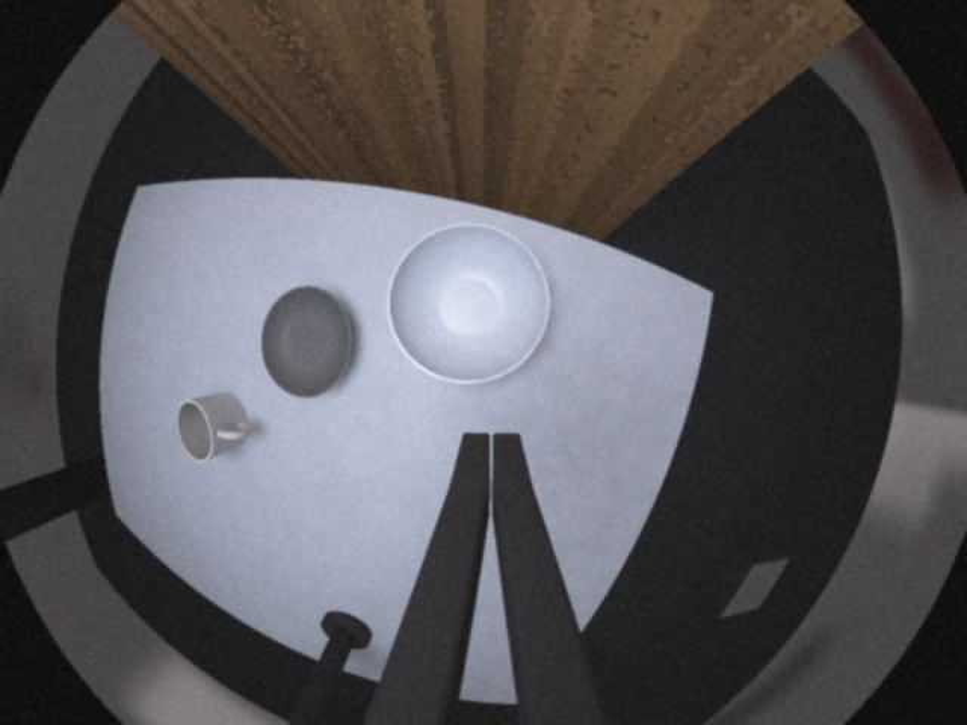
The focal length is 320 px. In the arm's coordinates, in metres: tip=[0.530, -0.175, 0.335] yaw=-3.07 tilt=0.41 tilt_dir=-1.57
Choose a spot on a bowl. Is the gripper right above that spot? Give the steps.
Bowl: pixel (467, 302)
Where the gripper would land: (484, 377)
Offset right in the picture ≈ -0.019 m
Offset up in the picture ≈ 0.084 m
Picture right, in the arm's axes = (cos(yaw), sin(yaw)) = (cos(-3.07), sin(-3.07)) = (-0.997, -0.072)
Picture up, in the arm's axes = (-sin(yaw), cos(yaw)) = (0.072, -0.997)
Move = offset right × picture right + offset up × picture up = -0.019 × (-0.997, -0.072) + 0.084 × (0.072, -0.997) = (0.025, -0.082) m
Target = tip + move = (0.530, -0.175) + (0.025, -0.082) = (0.555, -0.257) m
Distance to move = √(0.025² + (-0.082)²) = 0.086 m
Lined up (within 0.02 m)? 0.086 ≥ 0.02, so no
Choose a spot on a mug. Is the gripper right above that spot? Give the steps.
Mug: pixel (219, 419)
Where the gripper would land: (484, 377)
Offset right in the picture ≈ -0.334 m
Offset up in the picture ≈ -0.052 m
Picture right, in the arm's axes = (cos(yaw), sin(yaw)) = (cos(-3.07), sin(-3.07)) = (-0.997, -0.072)
Picture up, in the arm's axes = (-sin(yaw), cos(yaw)) = (0.072, -0.997)
Move = offset right × picture right + offset up × picture up = -0.334 × (-0.997, -0.072) + (-0.052) × (0.072, -0.997) = (0.329, 0.076) m
Target = tip + move = (0.530, -0.175) + (0.329, 0.076) = (0.859, -0.099) m
Distance to move = √(0.329² + 0.076²) = 0.338 m
Lined up (within 0.02 m)? 0.338 ≥ 0.02, so no
